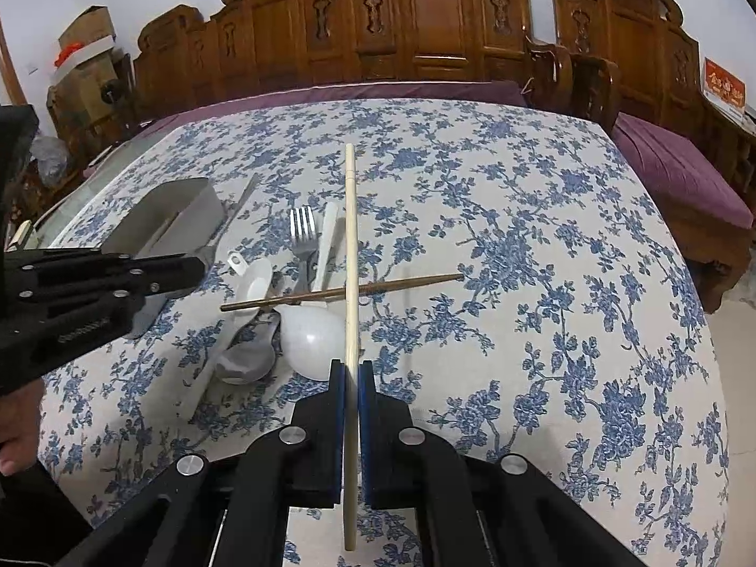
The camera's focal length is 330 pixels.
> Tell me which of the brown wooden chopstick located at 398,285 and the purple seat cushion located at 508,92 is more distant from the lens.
the purple seat cushion
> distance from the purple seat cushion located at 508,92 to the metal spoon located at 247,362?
roughly 1.122 meters
